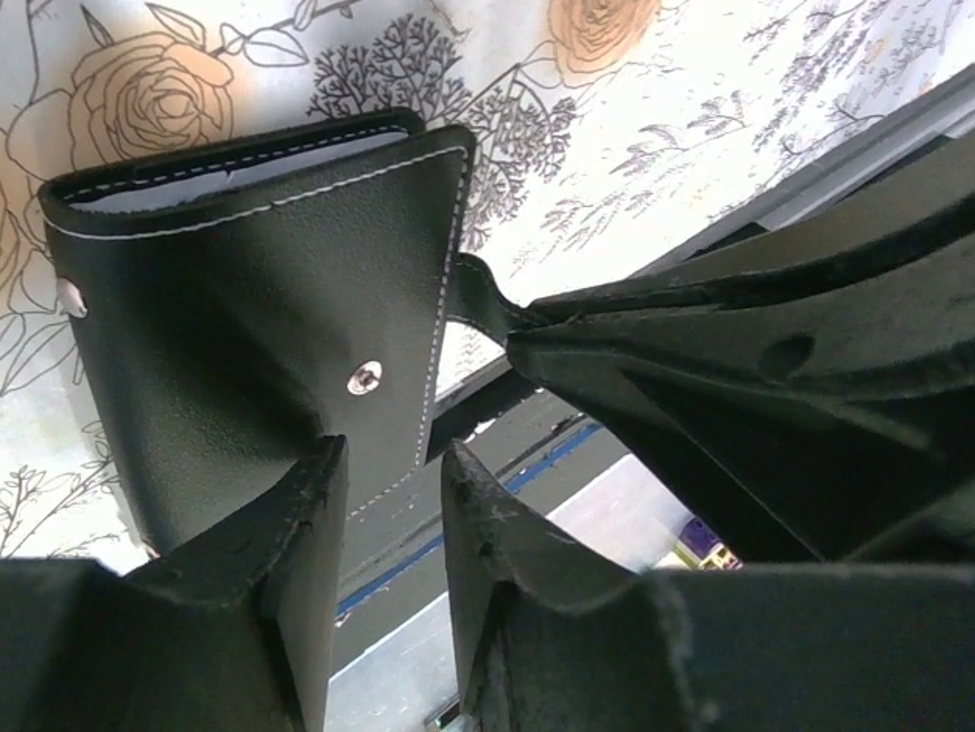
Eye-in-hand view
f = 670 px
the card holder near (251, 296) depth from viewpoint ... 11 cm
the snap stud near (363, 380) ahead of fingertips along the tool axis ... 1 cm
